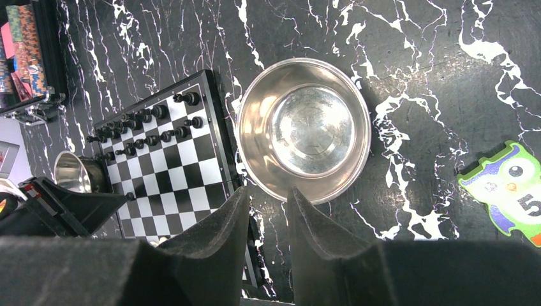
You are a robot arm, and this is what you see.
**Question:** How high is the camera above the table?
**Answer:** 10.9 inches

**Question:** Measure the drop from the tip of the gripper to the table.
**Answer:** 6.1 inches

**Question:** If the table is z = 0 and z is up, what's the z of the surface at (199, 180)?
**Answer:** 0.6 inches

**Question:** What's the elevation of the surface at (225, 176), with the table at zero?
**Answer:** 0.6 inches

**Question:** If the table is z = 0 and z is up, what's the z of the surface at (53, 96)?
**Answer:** 1.1 inches

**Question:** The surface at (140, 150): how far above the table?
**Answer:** 0.7 inches

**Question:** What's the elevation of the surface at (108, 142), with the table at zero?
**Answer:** 0.7 inches

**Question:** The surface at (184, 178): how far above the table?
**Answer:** 0.7 inches

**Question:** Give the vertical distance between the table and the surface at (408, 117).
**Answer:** 0.0 inches

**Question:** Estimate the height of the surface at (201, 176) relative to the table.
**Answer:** 0.6 inches

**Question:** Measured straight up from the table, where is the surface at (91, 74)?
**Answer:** 0.0 inches

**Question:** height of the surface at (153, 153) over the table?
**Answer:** 0.7 inches

